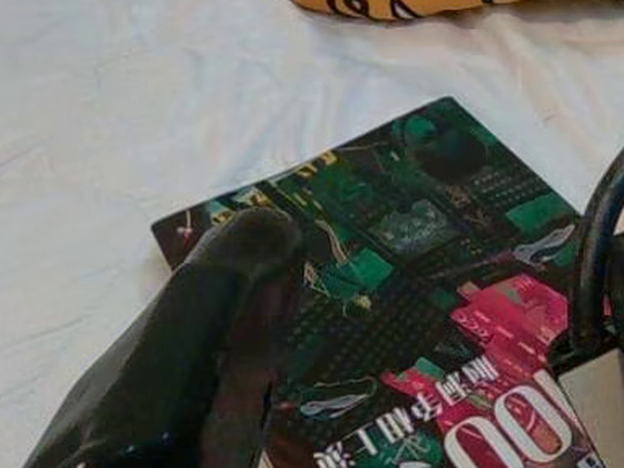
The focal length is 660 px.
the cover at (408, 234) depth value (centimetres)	23.6
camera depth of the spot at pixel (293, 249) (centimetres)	9.5
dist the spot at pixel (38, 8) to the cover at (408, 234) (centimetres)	32.8
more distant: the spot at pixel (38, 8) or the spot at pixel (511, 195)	spot at pixel (38, 8)
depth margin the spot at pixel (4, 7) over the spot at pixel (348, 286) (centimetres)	22.3
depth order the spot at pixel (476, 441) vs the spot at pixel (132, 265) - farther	spot at pixel (132, 265)
